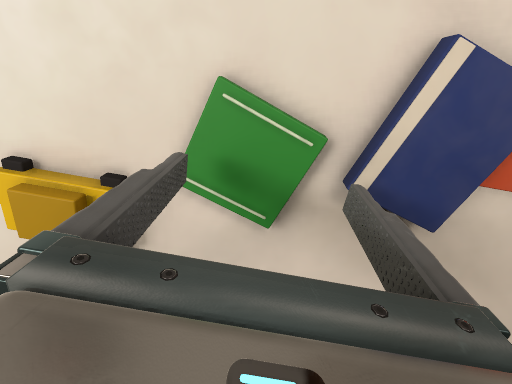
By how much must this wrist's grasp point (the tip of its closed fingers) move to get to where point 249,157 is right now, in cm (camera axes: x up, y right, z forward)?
(2.5, -1.5, 3.5)

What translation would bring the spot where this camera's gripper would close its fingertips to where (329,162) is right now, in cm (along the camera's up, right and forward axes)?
(2.1, 6.3, 4.8)

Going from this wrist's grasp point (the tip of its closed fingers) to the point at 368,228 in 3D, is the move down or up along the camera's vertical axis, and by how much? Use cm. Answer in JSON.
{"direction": "down", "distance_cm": 3.0}

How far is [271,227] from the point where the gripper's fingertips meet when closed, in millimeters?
95

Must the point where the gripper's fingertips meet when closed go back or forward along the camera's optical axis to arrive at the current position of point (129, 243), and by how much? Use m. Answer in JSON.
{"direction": "back", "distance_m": 0.083}

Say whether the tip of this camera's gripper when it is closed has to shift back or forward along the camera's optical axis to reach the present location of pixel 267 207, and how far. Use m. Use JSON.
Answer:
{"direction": "forward", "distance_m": 0.055}

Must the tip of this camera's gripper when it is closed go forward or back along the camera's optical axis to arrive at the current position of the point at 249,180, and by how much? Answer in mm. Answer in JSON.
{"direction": "forward", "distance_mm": 44}

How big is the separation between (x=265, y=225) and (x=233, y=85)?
139 millimetres

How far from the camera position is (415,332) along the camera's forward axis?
0.067 m

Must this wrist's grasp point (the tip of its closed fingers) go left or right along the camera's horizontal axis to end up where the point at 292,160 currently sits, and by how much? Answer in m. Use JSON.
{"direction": "right", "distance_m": 0.025}

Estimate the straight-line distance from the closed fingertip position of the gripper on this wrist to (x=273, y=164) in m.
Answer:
0.041

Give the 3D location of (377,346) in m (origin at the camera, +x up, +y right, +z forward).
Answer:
(-0.037, 0.029, 0.062)

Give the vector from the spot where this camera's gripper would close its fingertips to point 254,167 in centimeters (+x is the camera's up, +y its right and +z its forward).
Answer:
(1.6, -1.0, 3.8)

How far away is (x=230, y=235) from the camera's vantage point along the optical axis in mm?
298

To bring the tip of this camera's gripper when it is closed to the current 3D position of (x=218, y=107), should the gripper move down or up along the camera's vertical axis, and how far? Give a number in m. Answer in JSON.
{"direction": "up", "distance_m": 0.066}

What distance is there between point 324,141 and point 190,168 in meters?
0.128

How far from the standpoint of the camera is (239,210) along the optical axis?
0.266 m

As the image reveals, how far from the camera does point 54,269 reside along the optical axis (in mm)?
65

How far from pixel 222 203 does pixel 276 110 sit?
0.105 m

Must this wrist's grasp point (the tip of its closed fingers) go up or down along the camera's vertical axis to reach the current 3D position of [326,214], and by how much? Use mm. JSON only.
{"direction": "down", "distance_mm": 32}
